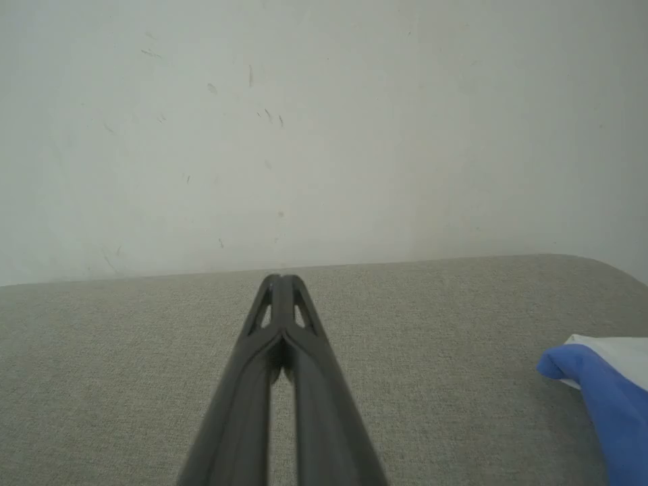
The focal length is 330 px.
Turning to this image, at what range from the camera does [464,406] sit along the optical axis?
0.802 feet

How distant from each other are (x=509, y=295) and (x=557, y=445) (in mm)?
173

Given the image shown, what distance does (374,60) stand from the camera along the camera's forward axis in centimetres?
47.3

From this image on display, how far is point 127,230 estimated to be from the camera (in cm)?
61.0

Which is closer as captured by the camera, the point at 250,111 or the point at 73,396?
the point at 73,396

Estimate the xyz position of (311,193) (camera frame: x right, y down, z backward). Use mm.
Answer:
(-21, -83, -558)

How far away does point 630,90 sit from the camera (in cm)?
47.7

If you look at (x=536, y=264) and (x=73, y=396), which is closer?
(x=73, y=396)

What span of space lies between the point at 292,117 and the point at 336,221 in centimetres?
18.4

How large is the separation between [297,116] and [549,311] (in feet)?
1.32

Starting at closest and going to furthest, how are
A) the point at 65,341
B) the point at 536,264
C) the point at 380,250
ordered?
the point at 65,341 → the point at 536,264 → the point at 380,250

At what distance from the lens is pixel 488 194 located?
21.52 inches

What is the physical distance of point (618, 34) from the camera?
1.475ft

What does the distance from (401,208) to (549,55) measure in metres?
0.28

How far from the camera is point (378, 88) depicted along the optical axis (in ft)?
1.60

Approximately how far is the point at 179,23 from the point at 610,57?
1.949 ft

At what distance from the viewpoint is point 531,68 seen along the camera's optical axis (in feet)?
1.55

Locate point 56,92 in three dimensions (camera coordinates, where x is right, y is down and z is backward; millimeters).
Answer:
(-452, -256, -504)

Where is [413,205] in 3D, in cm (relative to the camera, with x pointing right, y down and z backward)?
(14.3, -6.1, -55.9)

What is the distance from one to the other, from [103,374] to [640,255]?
2.534ft

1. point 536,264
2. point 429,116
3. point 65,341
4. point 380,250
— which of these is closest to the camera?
point 65,341

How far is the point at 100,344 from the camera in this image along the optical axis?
1.060 feet

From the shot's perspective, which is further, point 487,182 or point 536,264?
point 487,182
